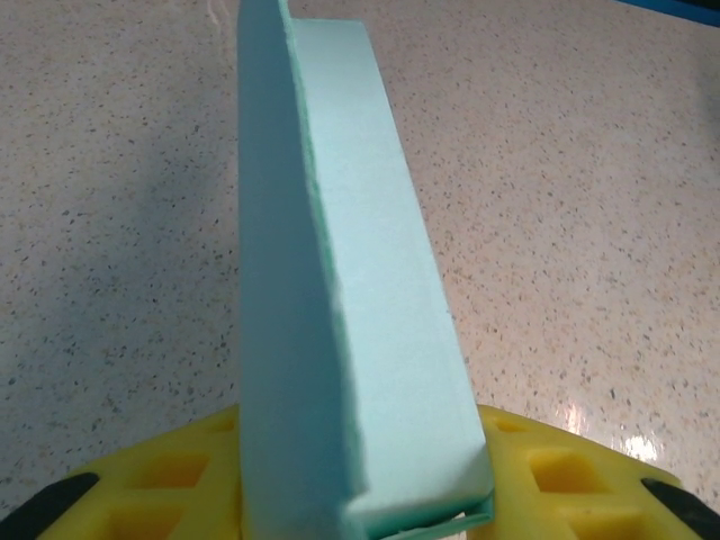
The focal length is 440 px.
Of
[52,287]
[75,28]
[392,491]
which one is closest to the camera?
[392,491]

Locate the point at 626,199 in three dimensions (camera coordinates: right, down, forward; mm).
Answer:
(201, -53, 328)

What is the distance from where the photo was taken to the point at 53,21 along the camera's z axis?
0.387 meters

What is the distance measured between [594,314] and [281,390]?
0.257m

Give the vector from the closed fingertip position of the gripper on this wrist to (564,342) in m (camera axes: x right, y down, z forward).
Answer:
(0.120, 0.009, 0.167)

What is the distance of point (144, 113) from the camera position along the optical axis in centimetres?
33.5

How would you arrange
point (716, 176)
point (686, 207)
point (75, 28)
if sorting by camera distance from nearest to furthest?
point (686, 207) < point (716, 176) < point (75, 28)

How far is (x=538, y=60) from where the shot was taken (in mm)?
419

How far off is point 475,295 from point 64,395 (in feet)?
0.763

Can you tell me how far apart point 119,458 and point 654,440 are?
0.863 feet

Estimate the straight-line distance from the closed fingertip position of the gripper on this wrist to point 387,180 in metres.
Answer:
0.056

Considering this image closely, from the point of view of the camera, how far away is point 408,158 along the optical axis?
0.332 meters

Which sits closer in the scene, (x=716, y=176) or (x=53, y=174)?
(x=53, y=174)

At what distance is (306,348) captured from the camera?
72mm

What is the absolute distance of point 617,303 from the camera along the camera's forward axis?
27.7 centimetres

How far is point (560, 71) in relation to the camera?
41.2 centimetres

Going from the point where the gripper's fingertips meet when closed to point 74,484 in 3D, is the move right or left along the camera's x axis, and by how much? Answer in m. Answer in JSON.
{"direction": "left", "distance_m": 0.041}

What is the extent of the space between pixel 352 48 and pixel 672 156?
0.345 metres

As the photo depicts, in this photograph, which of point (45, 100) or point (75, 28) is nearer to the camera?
point (45, 100)

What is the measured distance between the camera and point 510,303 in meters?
0.271

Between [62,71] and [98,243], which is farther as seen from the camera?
[62,71]

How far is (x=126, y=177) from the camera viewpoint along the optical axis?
29.9 cm

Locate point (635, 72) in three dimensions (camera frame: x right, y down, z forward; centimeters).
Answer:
(26.8, -19.2, 42.2)

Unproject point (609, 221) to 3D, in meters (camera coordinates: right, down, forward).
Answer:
(0.180, -0.035, 0.314)

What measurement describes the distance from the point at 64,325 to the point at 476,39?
0.424 meters

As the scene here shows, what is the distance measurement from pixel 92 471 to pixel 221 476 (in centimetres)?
1.9

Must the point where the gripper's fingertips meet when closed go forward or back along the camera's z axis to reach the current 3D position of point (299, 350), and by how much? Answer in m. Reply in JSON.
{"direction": "back", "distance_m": 0.021}
